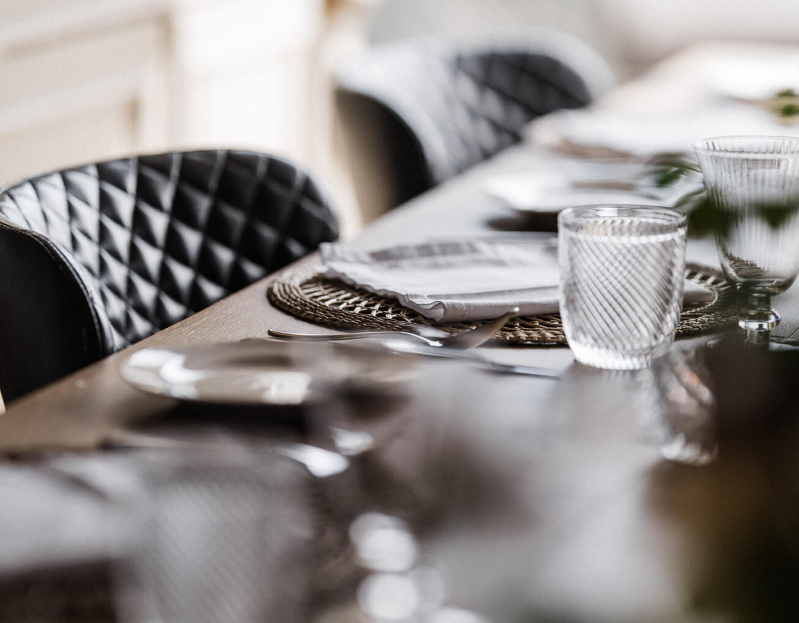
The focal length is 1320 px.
**How long do you think the round wicker placemat seen at x=517, y=331 is? Answer in cm. Leave out the unit.**
34.9

**how long is the blurred plate seen at x=263, y=371 actually, not in the image
Answer in cm. Leave out the unit.**
18.1

**Depth comparison between the clear water tumbler seen at x=620, y=282 and the black quilted leather chair seen at x=451, y=106: which is farther?**
black quilted leather chair

**the clear water tumbler seen at x=620, y=282 how wide
Answer in cm. Leave out the unit.**
8.0

**Looking at this photo, what's the depth of the blurred plate seen at x=263, y=371? Answer in cm. Leave out the unit.**
82.6

